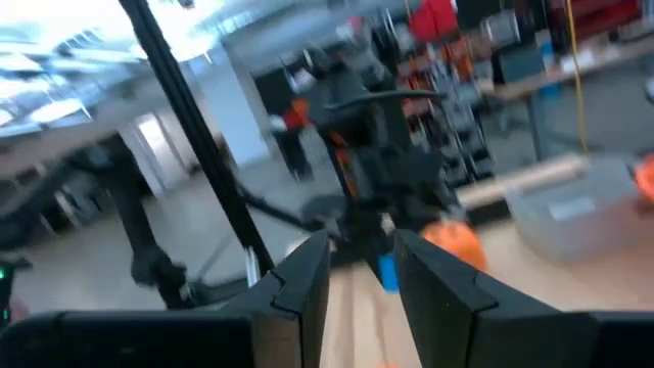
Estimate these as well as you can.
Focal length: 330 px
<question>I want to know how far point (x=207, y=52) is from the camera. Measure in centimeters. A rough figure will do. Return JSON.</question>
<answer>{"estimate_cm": 473}</answer>
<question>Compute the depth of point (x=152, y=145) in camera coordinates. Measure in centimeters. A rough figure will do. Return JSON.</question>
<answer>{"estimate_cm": 506}</answer>
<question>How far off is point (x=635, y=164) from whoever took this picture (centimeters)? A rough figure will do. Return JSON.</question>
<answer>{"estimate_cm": 52}</answer>
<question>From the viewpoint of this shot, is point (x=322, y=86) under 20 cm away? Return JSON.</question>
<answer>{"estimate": false}</answer>
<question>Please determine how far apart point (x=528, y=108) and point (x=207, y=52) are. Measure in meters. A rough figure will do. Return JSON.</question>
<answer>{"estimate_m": 4.20}</answer>
